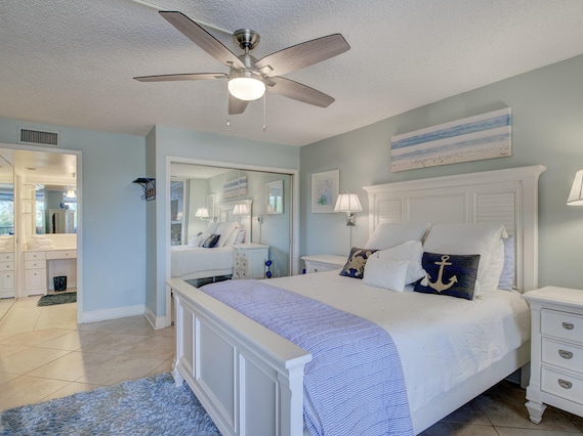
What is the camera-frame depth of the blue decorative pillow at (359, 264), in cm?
277.9
